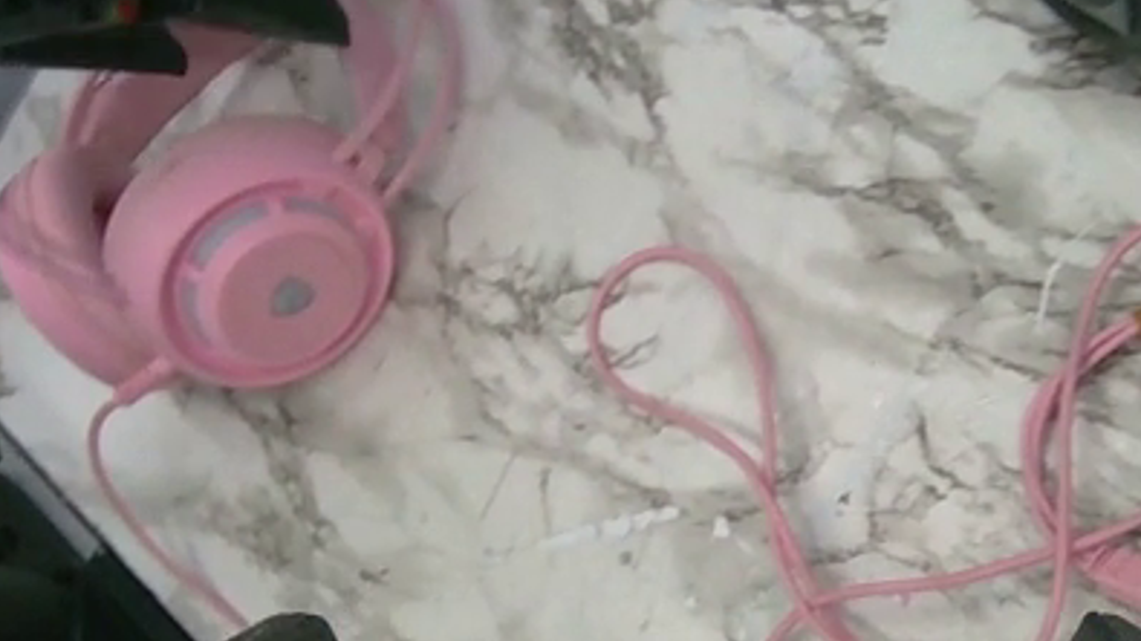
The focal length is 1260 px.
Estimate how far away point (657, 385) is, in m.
0.46
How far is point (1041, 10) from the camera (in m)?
0.42
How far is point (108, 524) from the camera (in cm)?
57.2
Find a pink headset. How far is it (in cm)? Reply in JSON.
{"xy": [197, 269], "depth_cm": 44.5}
